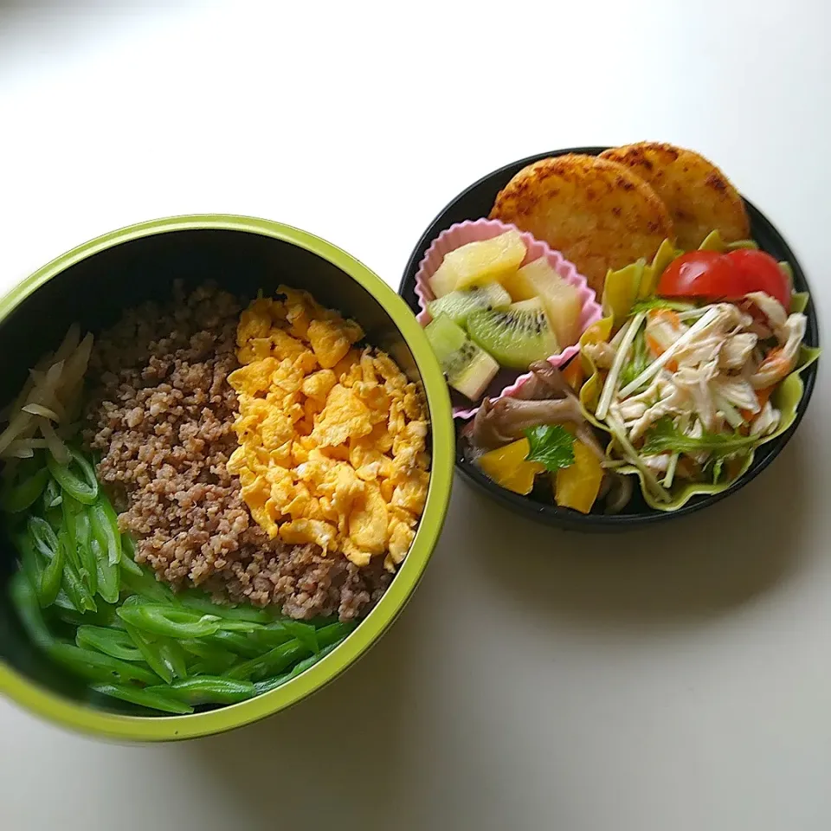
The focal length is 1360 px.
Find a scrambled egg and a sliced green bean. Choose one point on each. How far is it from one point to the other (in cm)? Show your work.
Scrambled egg: at (326, 434), depth: about 34.5 cm
Sliced green bean: at (99, 665), depth: about 33.6 cm
Difference across the image: about 7.9 cm
Depth difference = 34.5 - 33.6 = 0.9 cm
Total distance = sqrt(difference across the image^2 + depth difference^2) = sqrt(7.9^2 + 0.9^2) = 8.0 cm
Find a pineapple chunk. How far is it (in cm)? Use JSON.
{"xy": [479, 263], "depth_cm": 38.2}
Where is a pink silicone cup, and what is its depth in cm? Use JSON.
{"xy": [531, 254], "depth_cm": 39.2}
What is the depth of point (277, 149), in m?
0.425
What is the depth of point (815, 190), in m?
0.424
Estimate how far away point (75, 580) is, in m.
0.342
